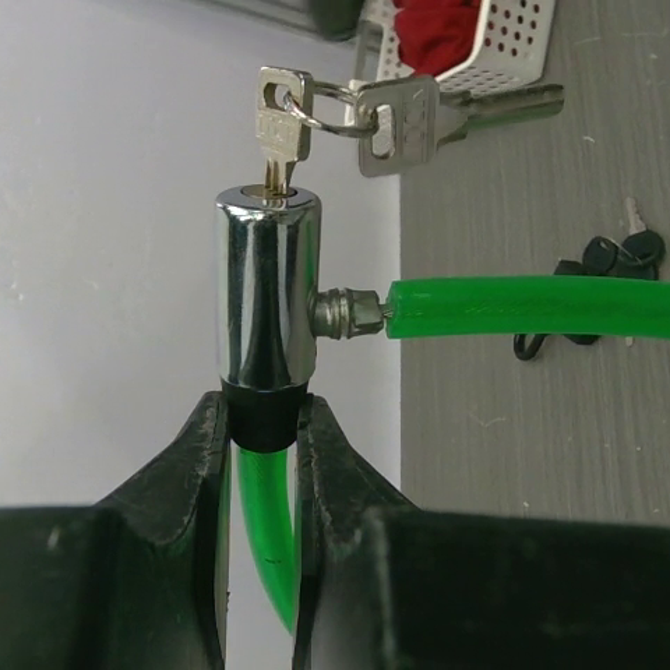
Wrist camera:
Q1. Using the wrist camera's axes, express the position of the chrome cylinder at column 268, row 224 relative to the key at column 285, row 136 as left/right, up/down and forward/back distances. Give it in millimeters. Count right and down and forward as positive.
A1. (-3, 17, -1)

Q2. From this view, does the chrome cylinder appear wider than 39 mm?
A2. nope

